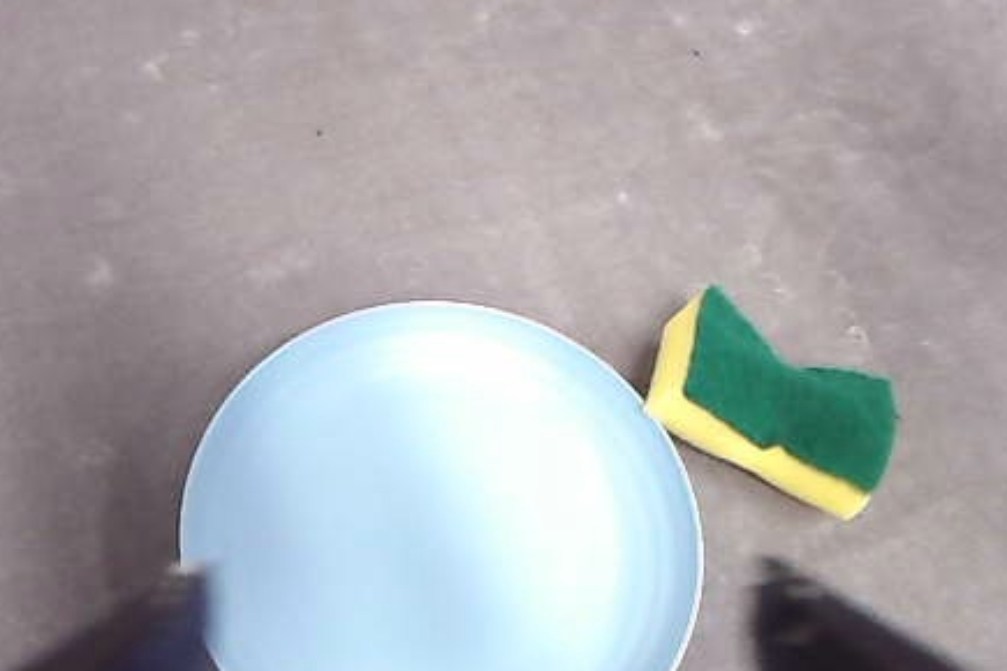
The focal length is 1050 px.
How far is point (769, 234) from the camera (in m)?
0.540
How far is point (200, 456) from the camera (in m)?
0.403
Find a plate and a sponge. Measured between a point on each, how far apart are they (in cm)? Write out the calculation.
Plate: pixel (443, 510), depth ≈ 42.7 cm
Sponge: pixel (813, 429), depth ≈ 43.1 cm
Difference in the image plane ≈ 15.5 cm
Depth difference = 43.1 − 42.7 = 0.4 cm
Straight-line distance = √(difference in the image plane² + depth difference²) = √(15.5² + 0.4²) = 15.5 cm
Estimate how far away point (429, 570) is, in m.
0.413
